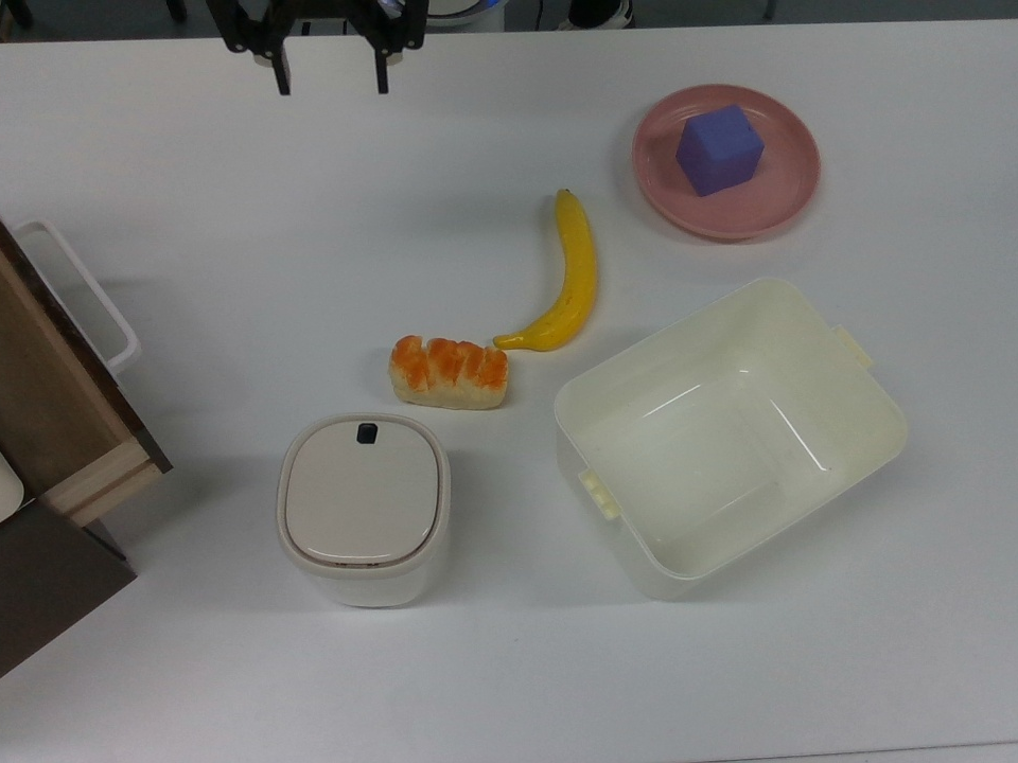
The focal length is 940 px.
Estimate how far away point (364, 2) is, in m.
0.597
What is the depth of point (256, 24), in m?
0.624
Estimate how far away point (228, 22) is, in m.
0.600
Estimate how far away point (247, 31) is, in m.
0.620
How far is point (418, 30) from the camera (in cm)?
62.0
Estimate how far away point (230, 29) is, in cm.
60.5
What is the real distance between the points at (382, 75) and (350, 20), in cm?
5.8
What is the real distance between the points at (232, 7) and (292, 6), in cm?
4.2
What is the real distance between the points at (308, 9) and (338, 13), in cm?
1.9
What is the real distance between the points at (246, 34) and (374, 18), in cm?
8.5
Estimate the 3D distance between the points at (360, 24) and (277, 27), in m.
0.052
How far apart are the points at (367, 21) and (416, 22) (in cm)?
3.2
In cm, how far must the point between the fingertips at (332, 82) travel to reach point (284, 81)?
3.4
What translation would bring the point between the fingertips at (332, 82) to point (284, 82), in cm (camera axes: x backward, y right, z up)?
1.6, -3.0, -0.5
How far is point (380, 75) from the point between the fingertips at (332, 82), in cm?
4.1
